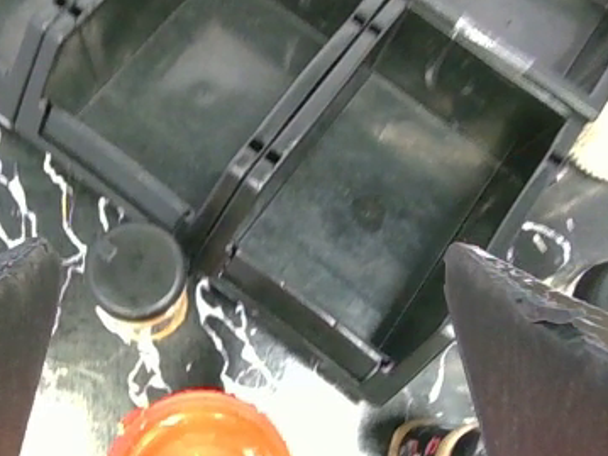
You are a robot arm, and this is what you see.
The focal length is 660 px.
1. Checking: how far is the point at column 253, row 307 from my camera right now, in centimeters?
34.2 cm
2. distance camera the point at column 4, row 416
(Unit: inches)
4.6 in
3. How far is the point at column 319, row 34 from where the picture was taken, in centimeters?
41.1 cm
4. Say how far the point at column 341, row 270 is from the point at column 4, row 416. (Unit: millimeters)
274 mm
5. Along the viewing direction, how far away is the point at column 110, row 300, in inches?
10.1 in
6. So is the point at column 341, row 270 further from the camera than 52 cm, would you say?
no
